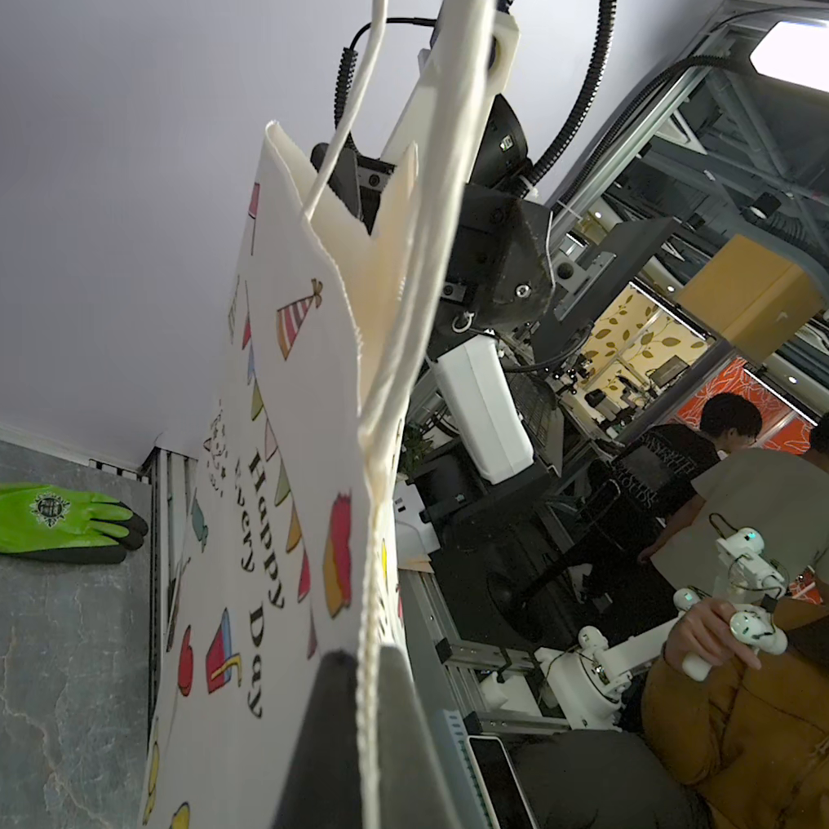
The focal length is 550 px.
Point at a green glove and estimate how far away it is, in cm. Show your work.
Pixel: (48, 523)
Edges: (26, 557), (37, 484)
Size in the image = √((37 − 26)² + (557 − 484)²) = 74 px
Actual size ≈ 8.1 cm
Distance from the camera = focal length × actual size ÷ size in the image = 550 × 8.1 ÷ 74 = 60.2 cm
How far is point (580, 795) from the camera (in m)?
0.816
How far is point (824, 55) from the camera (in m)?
0.557
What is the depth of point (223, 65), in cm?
57.1
